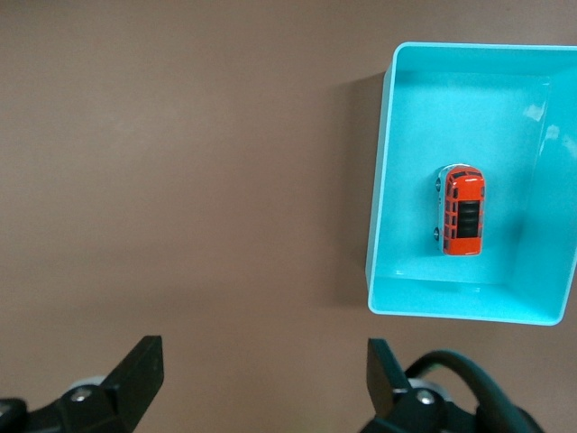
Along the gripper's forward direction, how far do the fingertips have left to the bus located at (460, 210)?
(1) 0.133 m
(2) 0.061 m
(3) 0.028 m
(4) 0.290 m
(4) 0.290 m
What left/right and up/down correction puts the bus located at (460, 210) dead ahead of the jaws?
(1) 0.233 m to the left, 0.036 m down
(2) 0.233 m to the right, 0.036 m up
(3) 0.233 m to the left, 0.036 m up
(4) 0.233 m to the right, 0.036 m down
(2) 0.233 m to the right, 0.036 m up
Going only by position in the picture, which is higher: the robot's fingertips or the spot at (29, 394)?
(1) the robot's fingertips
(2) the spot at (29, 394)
(1) the robot's fingertips
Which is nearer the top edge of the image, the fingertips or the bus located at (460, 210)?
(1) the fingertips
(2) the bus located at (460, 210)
(2) the bus located at (460, 210)
